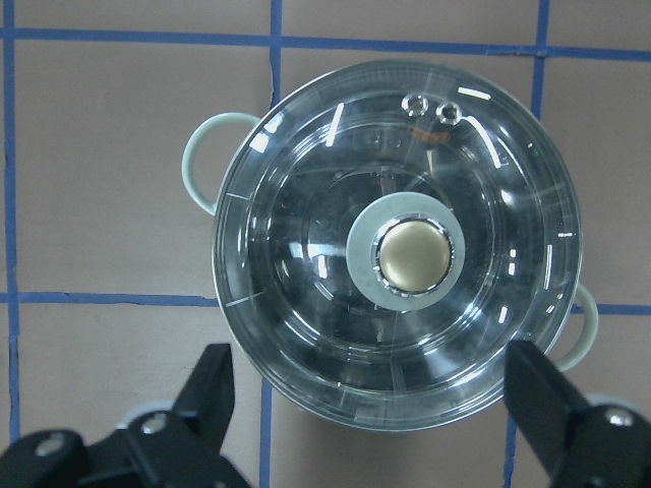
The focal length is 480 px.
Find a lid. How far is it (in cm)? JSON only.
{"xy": [399, 233], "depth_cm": 25.0}
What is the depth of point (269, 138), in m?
0.307
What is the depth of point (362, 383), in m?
0.337
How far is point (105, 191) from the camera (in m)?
0.434
